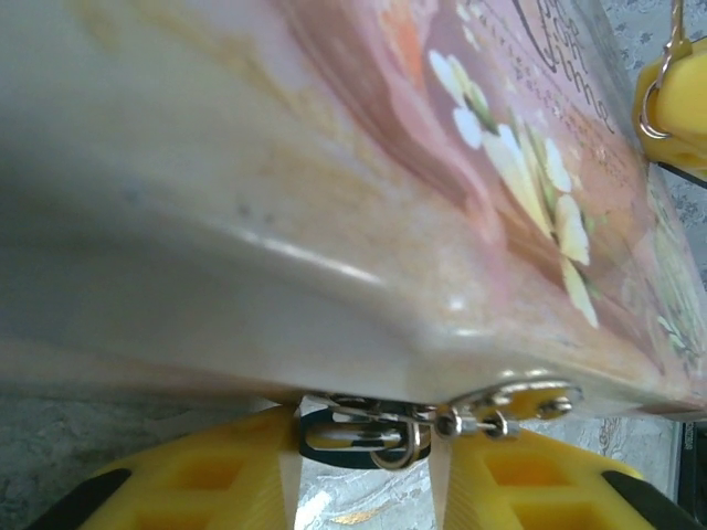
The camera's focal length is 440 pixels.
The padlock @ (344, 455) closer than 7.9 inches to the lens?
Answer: Yes.
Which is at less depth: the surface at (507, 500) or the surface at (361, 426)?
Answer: The surface at (507, 500).
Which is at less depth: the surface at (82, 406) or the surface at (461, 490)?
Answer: The surface at (461, 490).
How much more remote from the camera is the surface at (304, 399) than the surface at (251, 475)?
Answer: 1.1 inches.
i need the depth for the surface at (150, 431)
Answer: 3.6 inches.
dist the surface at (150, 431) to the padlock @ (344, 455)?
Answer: 1.6 inches.
